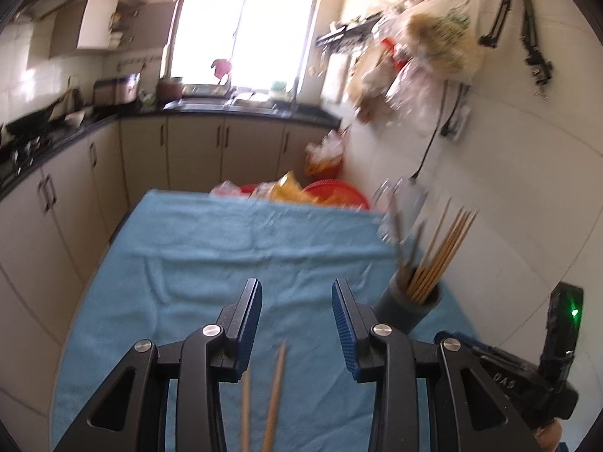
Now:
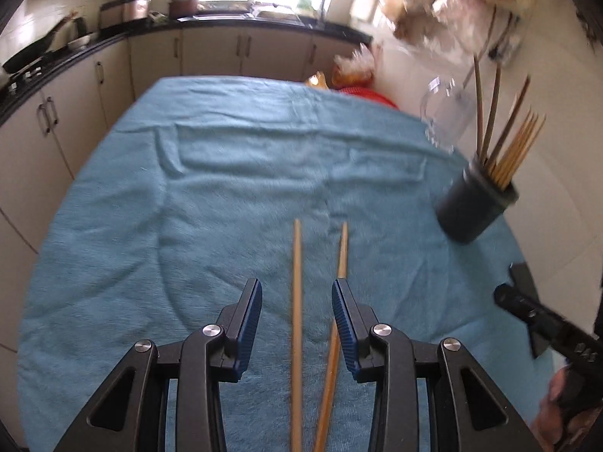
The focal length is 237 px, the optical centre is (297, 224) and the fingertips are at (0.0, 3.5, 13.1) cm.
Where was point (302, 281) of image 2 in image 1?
[251, 382]
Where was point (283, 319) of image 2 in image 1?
[237, 405]
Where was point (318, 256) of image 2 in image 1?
[262, 366]
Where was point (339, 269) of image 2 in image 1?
[276, 375]
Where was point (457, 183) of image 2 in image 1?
[383, 296]
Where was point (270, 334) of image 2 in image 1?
[229, 414]
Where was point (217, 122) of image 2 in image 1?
[191, 253]
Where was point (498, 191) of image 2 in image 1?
[416, 304]
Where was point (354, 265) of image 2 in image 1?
[288, 371]
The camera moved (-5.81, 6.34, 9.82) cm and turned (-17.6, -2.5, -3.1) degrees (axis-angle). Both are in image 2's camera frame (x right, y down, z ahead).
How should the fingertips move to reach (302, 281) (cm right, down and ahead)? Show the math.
In image 1: (251, 382)
Lens distortion: too large to triangulate
Depth ~ 18.7 cm
Right of the camera = (x - centre x) * depth / focal length = (302 - 297) * 18.7 / 237 = 0.4 cm
Down from the camera = (y - centre y) * depth / focal length = (281 - 224) * 18.7 / 237 = 4.5 cm
Offset = (right, down, depth) - fingertips = (0.4, 4.5, 18.7) - (0.0, 3.5, 13.1) = (0.4, 1.0, 5.6) cm
Would the fingertips close on that exact spot? no
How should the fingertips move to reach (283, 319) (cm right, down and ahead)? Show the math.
In image 1: (237, 405)
Lens distortion: too large to triangulate
Depth ~ 16.4 cm
Right of the camera ~ -1.0 cm
Down from the camera ~ 7.0 cm
Offset = (right, down, depth) - fingertips = (-1.0, 7.0, 16.4) - (0.0, 3.5, 13.1) = (-1.0, 3.5, 3.3) cm
Would the fingertips close on that exact spot? no
